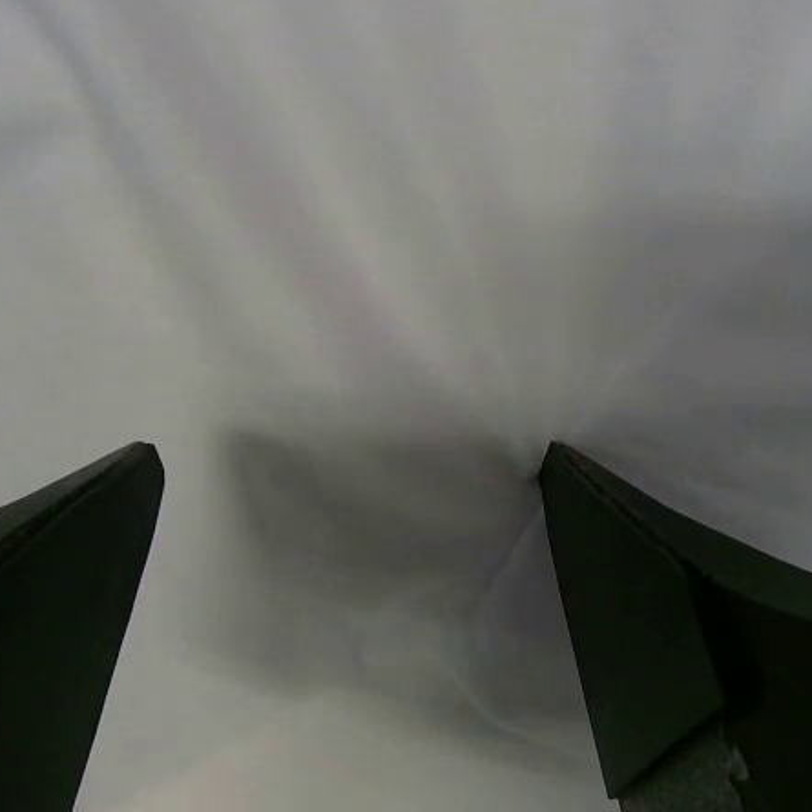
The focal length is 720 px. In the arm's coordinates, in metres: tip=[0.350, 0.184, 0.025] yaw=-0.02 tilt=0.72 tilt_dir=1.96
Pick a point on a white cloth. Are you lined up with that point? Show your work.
White cloth: at (347, 219)
Where the gripper would land if lowered straight down: (373, 445)
Gap right in the picture ≈ -0.006 m
Gap up in the picture ≈ 0.050 m
Picture right, in the arm's axes = (cos(yaw), sin(yaw)) = (cos(-0.02), sin(-0.02)) = (1.000, -0.020)
Picture up, in the arm's axes = (-sin(yaw), cos(yaw)) = (0.020, 1.000)
Move = gap right · picture right + gap up · picture up = -0.006 · (1.000, -0.020) + 0.050 · (0.020, 1.000) = (-0.005, 0.050) m
New position = tip + move = (0.350, 0.184) + (-0.005, 0.050) = (0.345, 0.234) m
Length of the move = √((-0.005)² + 0.050²) = 0.050 m
Lined up (within 0.02 m)? 0.050 ≥ 0.02, so no
